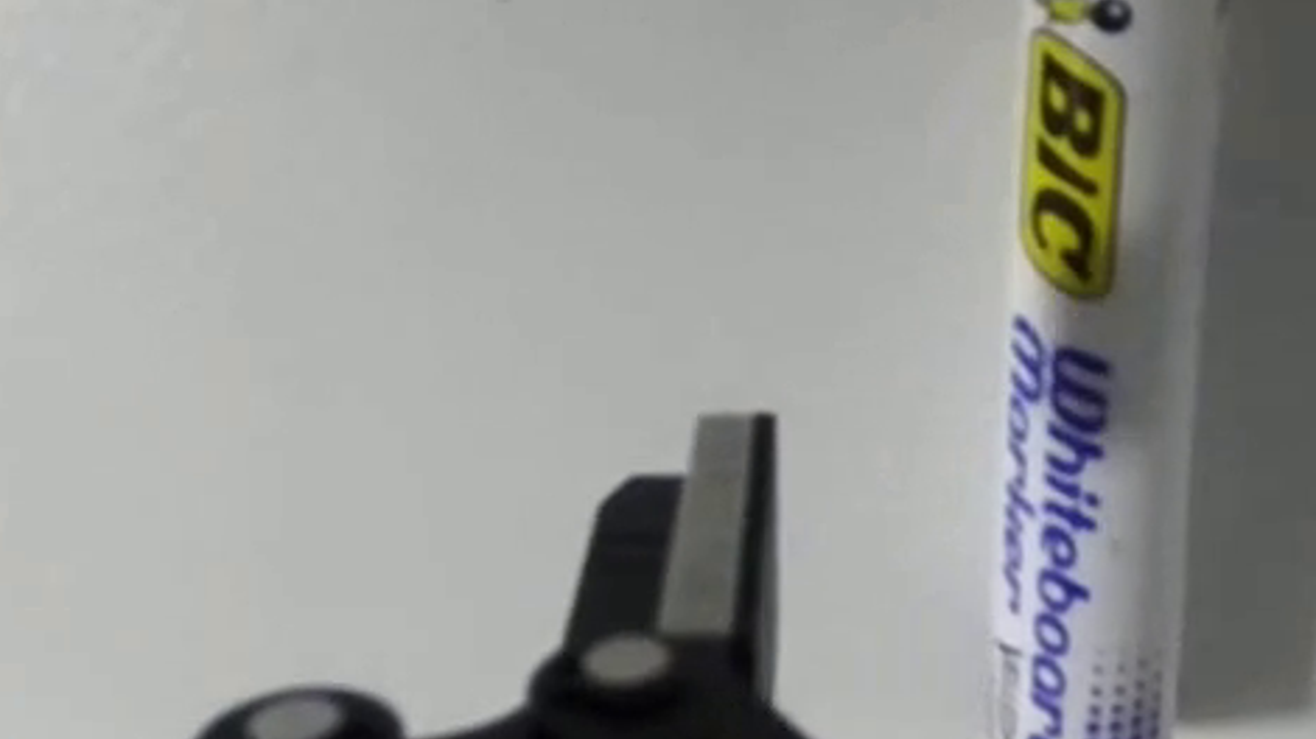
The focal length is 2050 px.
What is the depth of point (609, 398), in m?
0.214
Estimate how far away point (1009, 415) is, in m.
0.197
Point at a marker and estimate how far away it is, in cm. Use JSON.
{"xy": [1118, 23], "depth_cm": 17.6}
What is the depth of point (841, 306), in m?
0.206
